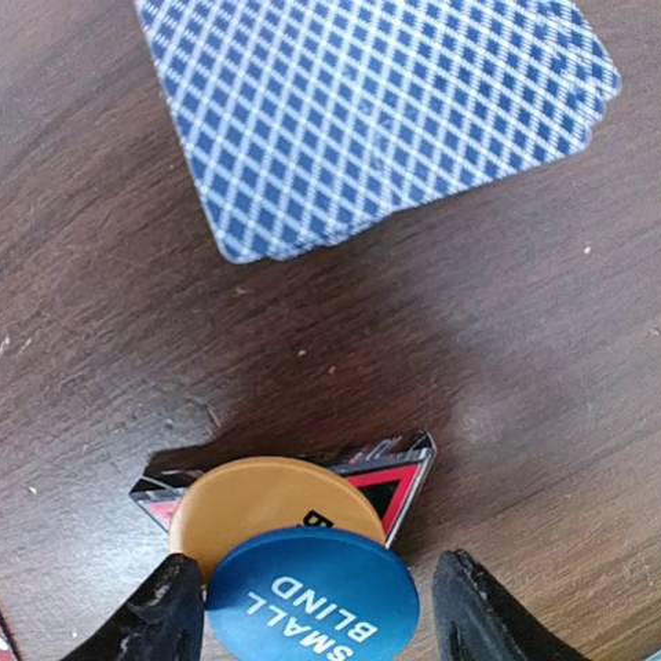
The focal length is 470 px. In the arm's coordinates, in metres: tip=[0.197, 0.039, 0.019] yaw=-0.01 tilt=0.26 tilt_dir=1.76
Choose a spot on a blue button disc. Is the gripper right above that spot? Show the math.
Blue button disc: pixel (299, 592)
Going straight down, the gripper lands at: (318, 578)
Error right in the image ≈ -0.003 m
Error up in the image ≈ 0.001 m
Image right, in the arm's axes = (cos(yaw), sin(yaw)) = (cos(-0.01), sin(-0.01)) = (1.000, -0.010)
Image up, in the arm's axes = (-sin(yaw), cos(yaw)) = (0.010, 1.000)
Move = error right * image right + error up * image up = -0.003 * (1.000, -0.010) + 0.001 * (0.010, 1.000) = (-0.003, 0.001) m
Target = tip + move = (0.197, 0.039) + (-0.003, 0.001) = (0.194, 0.040) m
Length of the move = sqrt((-0.003)^2 + 0.001^2) = 0.003 m
Lined up (within 0.02 m)? 0.003 < 0.02, so yes
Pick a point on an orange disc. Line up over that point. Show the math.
Orange disc: pixel (247, 499)
Going straight down, the gripper lands at: (318, 578)
Error right in the image ≈ -0.013 m
Error up in the image ≈ 0.022 m
Image right, in the arm's axes = (cos(yaw), sin(yaw)) = (cos(-0.01), sin(-0.01)) = (1.000, -0.010)
Image up, in the arm's axes = (-sin(yaw), cos(yaw)) = (0.010, 1.000)
Move = error right * image right + error up * image up = -0.013 * (1.000, -0.010) + 0.022 * (0.010, 1.000) = (-0.013, 0.022) m
Target = tip + move = (0.197, 0.039) + (-0.013, 0.022) = (0.184, 0.061) m
Length of the move = sqrt((-0.013)^2 + 0.022^2) = 0.026 m
Already lined up (within 0.02 m)? 0.026 >= 0.02, so no
